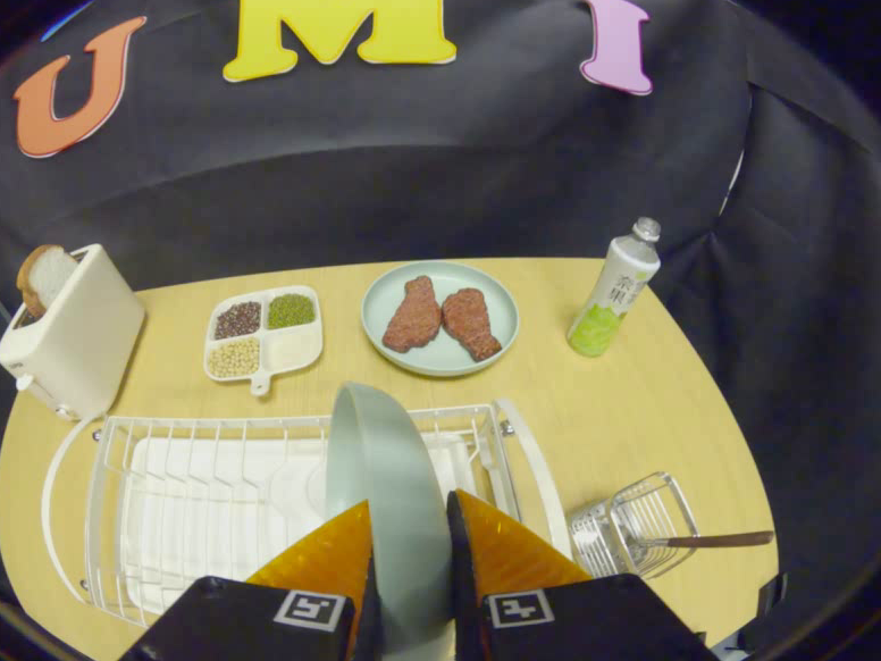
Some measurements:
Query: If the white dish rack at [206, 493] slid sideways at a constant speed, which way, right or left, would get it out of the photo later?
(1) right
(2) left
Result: 1
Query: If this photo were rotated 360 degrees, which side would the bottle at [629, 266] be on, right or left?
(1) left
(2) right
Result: 2
